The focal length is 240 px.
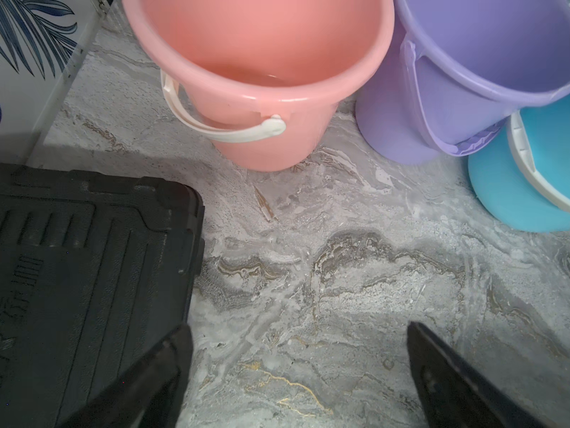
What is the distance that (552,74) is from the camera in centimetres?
21.5

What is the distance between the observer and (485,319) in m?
0.303

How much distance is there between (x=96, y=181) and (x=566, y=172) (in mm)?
463

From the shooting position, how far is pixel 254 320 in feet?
0.890

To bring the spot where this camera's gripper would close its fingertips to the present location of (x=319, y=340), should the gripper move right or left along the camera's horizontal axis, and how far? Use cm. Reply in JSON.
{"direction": "right", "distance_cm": 3.1}

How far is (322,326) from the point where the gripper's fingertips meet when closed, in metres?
0.189

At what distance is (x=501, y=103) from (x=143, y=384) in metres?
0.307

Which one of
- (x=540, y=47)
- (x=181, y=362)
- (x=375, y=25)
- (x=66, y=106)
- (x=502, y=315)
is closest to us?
(x=181, y=362)

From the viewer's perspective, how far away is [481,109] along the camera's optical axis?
0.698 ft

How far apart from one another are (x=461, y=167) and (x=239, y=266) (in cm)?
35.0

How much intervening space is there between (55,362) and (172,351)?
0.583ft

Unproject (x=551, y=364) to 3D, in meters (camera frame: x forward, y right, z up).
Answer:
(0.302, 0.358, -0.189)

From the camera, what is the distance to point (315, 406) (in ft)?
0.833

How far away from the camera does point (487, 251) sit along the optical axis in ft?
1.058

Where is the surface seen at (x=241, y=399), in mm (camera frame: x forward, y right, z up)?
(250, -42, -172)

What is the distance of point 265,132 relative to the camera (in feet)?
0.565

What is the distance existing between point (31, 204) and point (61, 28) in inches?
11.23

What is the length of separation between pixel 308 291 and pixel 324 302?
2.1 cm

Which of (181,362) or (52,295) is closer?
(181,362)

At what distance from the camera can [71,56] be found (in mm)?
369

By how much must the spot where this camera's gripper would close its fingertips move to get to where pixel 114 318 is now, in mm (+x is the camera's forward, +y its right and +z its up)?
(111, -144, -32)

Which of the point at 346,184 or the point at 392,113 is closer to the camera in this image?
the point at 392,113

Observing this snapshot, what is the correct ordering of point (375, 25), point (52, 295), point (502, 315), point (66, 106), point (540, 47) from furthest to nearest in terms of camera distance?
point (66, 106) > point (502, 315) > point (540, 47) > point (52, 295) > point (375, 25)

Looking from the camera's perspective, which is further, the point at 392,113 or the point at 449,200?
the point at 449,200

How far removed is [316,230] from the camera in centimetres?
30.0

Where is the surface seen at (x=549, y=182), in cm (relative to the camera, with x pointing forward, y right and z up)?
(23.4, 28.3, 3.1)

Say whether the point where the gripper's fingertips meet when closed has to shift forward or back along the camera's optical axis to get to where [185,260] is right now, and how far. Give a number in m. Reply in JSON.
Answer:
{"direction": "forward", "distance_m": 0.135}
